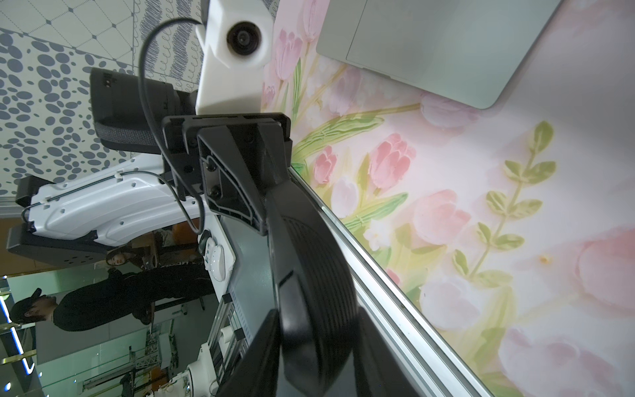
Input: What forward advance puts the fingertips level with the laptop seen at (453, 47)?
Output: The laptop seen at (453, 47): 22.5 centimetres.
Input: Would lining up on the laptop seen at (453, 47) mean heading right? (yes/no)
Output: Yes.
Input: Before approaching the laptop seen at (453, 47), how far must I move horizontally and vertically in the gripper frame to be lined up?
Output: Move 15.1 centimetres to the right and 11.3 centimetres up.
